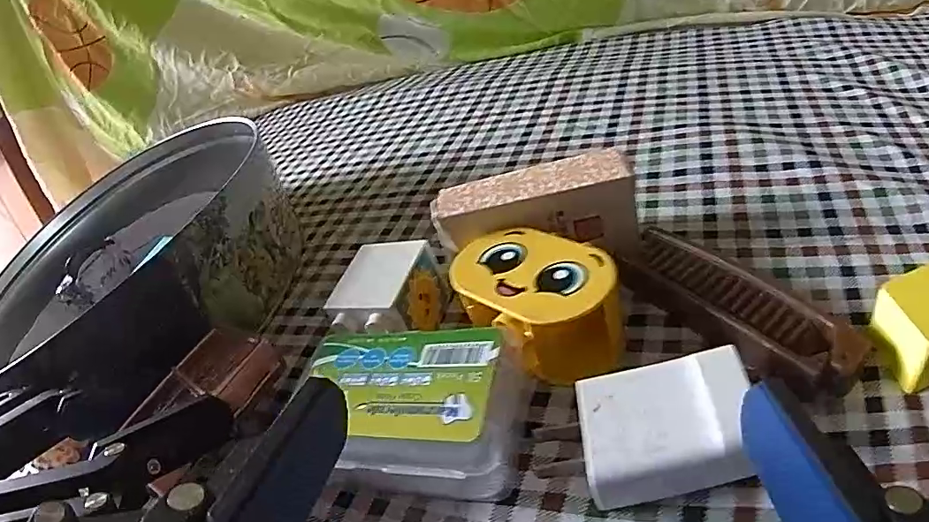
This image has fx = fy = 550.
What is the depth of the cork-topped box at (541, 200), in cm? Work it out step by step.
Real size: about 7.8 cm
Opposite edges: (434, 199), (636, 202)
Apparent size = sqrt((636 - 434)^2 + (202 - 199)^2) = 202 px
Depth = focal length * real size / apparent size = 550 * 7.8 / 202 = 21.2 cm
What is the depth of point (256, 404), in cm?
17.3
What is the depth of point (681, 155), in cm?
27.3
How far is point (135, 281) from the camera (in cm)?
16.7
